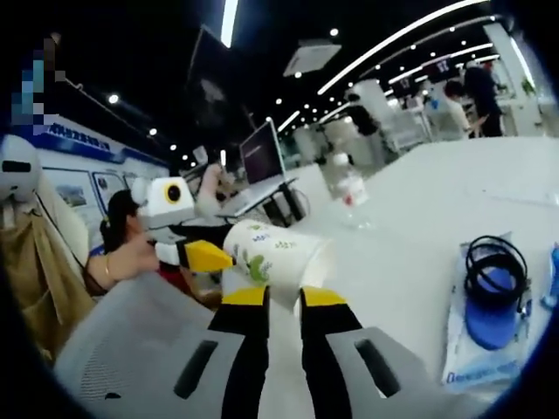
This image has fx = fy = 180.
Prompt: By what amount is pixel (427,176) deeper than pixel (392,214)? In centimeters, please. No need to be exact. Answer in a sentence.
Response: From the camera, pixel (427,176) is more distant than pixel (392,214) by 6 centimetres.

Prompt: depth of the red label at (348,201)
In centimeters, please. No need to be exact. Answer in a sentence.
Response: From the viewpoint of this photo, the red label at (348,201) is 40 centimetres away.

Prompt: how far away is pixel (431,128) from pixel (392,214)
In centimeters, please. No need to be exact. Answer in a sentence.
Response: A straight line from pixel (392,214) to pixel (431,128) would be 283 centimetres long.

